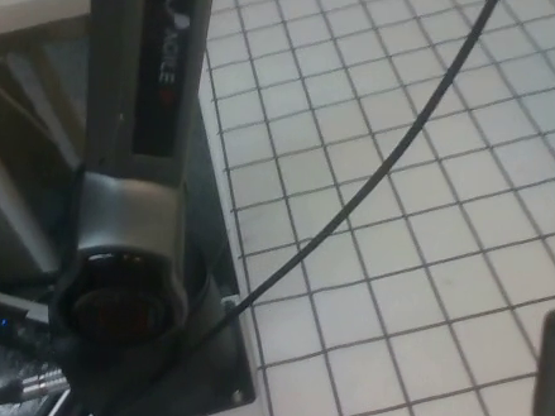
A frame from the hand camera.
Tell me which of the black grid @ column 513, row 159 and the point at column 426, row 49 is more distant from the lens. the point at column 426, row 49
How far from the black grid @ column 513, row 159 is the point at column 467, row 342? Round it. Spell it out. seven inches
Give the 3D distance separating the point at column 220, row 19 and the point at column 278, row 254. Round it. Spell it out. thirteen inches
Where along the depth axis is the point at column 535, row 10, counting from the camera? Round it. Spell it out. twenty-seven inches
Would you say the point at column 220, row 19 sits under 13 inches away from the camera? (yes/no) no
